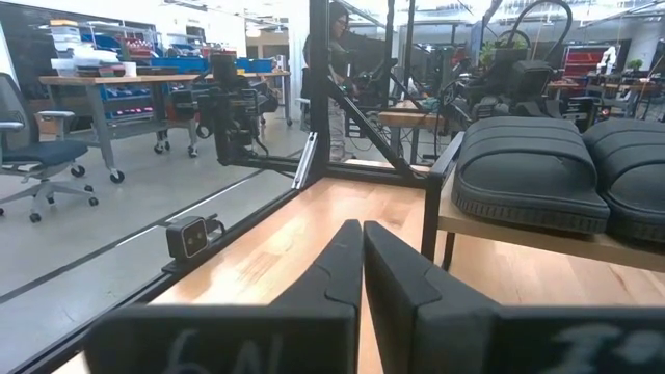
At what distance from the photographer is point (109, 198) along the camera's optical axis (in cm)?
284.7

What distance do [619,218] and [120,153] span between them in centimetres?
507.5

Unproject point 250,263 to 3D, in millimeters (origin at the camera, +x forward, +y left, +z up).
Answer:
(458, 109, -105)

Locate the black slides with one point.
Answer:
(525,156)

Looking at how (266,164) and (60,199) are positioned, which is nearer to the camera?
(266,164)

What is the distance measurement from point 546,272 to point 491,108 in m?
0.246

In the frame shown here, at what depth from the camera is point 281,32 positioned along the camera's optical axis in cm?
444.2

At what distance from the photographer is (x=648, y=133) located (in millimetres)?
243

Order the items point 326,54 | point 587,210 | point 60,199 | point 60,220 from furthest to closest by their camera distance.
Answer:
point 60,199, point 60,220, point 326,54, point 587,210

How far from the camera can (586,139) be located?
27.6cm

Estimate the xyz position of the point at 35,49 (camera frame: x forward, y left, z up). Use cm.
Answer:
(330.4, 292.2, 134.8)

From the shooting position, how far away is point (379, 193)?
2.354 ft

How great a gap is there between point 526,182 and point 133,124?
4.297m

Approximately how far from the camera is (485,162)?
24.7 cm

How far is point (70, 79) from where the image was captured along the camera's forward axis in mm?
2713

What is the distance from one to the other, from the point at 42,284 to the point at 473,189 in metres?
2.266

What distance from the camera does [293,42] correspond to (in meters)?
4.402

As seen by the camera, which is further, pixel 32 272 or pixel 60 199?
pixel 60 199
